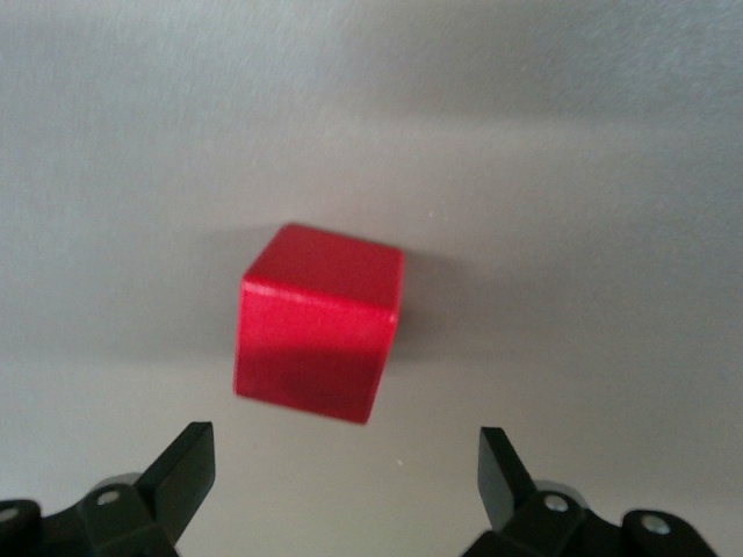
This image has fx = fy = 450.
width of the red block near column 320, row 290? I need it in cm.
Close to 5.2 centimeters.
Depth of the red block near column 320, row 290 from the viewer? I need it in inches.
I'd say 5.8 inches.
